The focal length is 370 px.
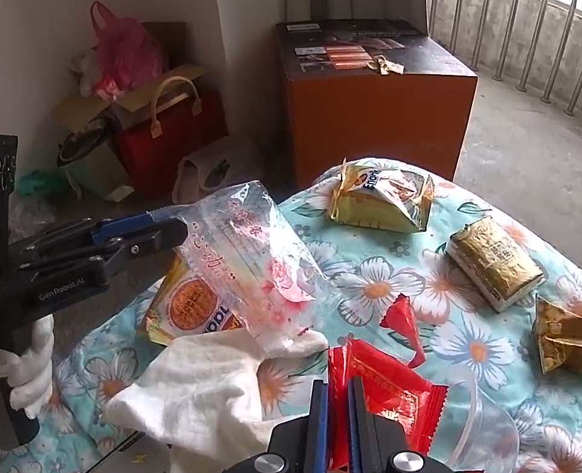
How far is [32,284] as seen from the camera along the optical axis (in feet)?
0.510

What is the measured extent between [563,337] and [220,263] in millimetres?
268

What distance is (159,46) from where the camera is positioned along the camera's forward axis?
43.61 inches

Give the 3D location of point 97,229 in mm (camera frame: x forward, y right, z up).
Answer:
(245, -140, 10)

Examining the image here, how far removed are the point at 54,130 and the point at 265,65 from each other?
83.6 cm

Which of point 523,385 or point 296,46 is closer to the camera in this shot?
point 523,385

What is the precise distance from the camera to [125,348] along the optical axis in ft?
0.910

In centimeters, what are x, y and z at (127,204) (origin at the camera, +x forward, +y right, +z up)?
(122.1, -57.3, 12.9)

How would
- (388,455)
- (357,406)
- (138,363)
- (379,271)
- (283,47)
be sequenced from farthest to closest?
(283,47), (379,271), (138,363), (357,406), (388,455)

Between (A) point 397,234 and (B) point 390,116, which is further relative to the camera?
(B) point 390,116

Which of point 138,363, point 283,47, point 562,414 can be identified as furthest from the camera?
point 283,47

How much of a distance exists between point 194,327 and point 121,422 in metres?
0.094

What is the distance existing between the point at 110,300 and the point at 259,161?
62.3 cm

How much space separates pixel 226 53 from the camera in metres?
1.064

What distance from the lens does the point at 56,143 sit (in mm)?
1231

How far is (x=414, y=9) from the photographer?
3.229 feet

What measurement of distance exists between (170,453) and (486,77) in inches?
87.91

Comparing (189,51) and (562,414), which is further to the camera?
(189,51)

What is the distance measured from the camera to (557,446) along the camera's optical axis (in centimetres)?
18.2

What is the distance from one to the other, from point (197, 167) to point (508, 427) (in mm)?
1082

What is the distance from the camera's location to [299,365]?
25.3cm

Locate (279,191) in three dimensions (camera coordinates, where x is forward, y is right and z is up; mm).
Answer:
(1146, -36, 140)

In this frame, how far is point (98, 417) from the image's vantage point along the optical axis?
0.801 ft
